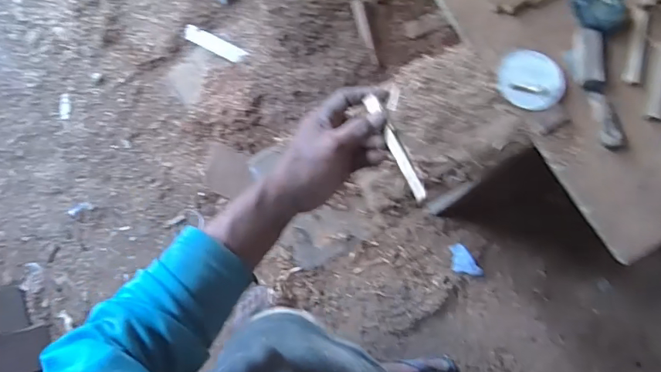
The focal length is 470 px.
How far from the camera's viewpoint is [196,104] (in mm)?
1419

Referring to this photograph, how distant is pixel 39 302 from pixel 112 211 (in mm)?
339

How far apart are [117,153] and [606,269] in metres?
1.48

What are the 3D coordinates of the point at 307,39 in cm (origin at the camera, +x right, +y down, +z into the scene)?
(-5.9, -38.1, 122.4)

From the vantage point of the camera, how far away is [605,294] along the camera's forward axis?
135.2 cm

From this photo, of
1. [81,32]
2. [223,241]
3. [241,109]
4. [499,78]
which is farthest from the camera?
[81,32]

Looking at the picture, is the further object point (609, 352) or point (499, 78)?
point (609, 352)

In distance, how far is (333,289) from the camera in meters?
1.36

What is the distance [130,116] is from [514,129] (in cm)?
116.7

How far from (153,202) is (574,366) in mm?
1311

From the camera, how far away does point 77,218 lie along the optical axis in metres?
1.43

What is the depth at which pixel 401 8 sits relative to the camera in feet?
4.05

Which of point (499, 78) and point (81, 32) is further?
point (81, 32)

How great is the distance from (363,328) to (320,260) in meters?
0.71

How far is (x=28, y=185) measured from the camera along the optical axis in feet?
4.74

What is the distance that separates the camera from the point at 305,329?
62.2cm

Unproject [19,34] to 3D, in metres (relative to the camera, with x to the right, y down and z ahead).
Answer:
(-1.004, -0.490, 1.520)

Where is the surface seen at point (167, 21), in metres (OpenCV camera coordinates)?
(-0.504, -0.506, 1.452)

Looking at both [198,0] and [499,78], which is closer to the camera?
[499,78]

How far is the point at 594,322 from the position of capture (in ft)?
4.40

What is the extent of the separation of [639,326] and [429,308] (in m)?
0.59

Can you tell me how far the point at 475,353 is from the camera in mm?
1333

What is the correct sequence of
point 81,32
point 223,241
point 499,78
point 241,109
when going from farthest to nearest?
point 81,32 → point 241,109 → point 499,78 → point 223,241
